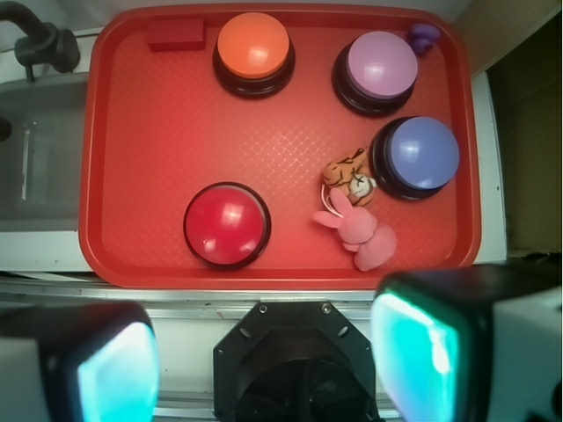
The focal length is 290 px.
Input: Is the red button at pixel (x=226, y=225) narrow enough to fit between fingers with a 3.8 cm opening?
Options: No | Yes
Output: No
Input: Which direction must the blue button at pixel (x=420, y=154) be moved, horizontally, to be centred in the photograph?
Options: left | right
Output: left
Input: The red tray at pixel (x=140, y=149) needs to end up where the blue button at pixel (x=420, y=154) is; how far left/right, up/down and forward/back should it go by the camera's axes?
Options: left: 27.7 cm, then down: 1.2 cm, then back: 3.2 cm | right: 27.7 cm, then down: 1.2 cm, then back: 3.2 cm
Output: right: 27.7 cm, then down: 1.2 cm, then back: 3.2 cm
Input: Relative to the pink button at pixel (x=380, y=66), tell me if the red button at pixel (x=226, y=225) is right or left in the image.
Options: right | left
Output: left
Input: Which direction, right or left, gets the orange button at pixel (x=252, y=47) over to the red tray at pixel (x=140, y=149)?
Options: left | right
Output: left
